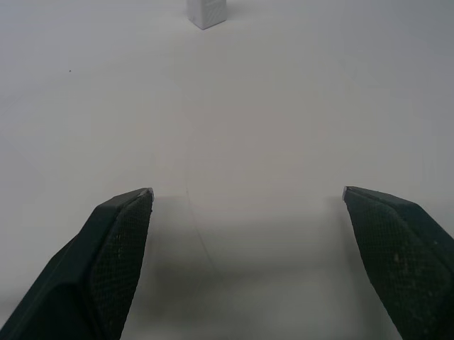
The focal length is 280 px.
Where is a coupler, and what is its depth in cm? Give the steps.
Pixel: (207, 13)
Edges: (186, 14), (226, 14)
Size in the image = 226 - 186 = 40 px
Actual size: about 2.8 cm
Depth = focal length * actual size / size in the image = 280 * 2.8 / 40 = 19.6 cm
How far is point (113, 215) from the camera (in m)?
0.071
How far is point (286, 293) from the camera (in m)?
0.096
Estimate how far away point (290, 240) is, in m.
0.106
